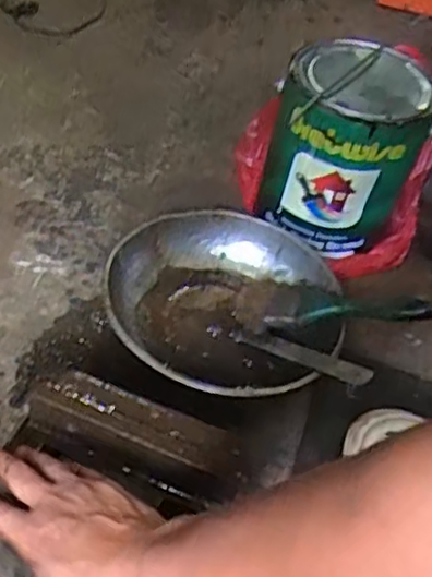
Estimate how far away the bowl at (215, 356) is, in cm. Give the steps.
Edges: (104, 290), (340, 290)
Physical size ≈ 25.2 cm
Size in pixels = 340 - 104 = 236 px
Focal length ≈ 720 px
Distance from the camera = focal length * physical size / size in pixels = 720 * 25.2 / 236 = 76.9 cm
